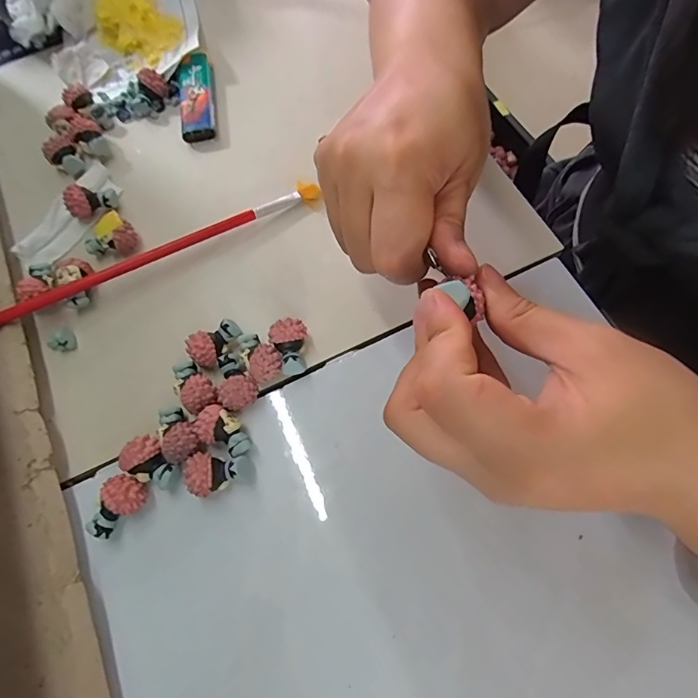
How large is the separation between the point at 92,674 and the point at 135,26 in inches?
16.29

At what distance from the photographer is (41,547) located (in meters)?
0.201

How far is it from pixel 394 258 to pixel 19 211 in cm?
46.6

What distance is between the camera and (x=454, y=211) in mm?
171

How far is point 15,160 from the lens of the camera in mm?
410

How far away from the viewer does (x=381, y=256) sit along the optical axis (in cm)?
16.3

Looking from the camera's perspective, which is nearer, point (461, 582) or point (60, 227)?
point (461, 582)

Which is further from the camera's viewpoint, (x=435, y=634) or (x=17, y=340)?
(x=17, y=340)

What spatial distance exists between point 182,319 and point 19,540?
5.09 inches

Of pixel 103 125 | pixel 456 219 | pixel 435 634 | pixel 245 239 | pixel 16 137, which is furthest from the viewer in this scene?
pixel 16 137

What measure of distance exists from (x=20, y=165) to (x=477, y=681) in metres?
0.527

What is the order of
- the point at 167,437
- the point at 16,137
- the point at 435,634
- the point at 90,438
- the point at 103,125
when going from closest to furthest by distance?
1. the point at 435,634
2. the point at 167,437
3. the point at 90,438
4. the point at 103,125
5. the point at 16,137

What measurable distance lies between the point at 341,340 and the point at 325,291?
3.1 cm

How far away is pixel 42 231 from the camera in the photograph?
282 mm

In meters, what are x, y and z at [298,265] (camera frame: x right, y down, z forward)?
(-0.030, -0.049, 0.264)

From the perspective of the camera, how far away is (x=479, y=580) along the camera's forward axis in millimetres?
196

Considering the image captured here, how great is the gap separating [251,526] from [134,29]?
37.1cm

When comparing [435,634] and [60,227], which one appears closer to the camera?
[435,634]

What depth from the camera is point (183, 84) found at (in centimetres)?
31.6

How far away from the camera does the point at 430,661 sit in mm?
188

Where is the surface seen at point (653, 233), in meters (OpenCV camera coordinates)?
(0.166, -0.063, 0.243)

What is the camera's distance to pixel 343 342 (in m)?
0.245

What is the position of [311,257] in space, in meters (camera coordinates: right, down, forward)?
(-0.022, -0.054, 0.265)
